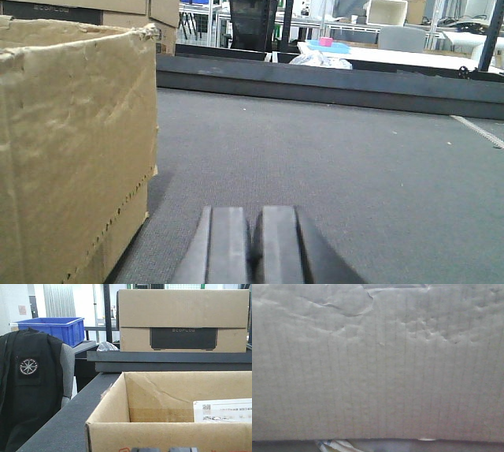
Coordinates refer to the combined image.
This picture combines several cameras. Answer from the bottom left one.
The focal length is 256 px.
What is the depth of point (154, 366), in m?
0.97
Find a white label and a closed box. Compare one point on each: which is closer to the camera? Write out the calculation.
White label: pixel (233, 410), depth ≈ 34.2 cm
Closed box: pixel (182, 315), depth ≈ 94.0 cm
Depths: 34.2 < 94.0
Answer: white label
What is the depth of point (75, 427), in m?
0.55
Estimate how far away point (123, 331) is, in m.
0.97
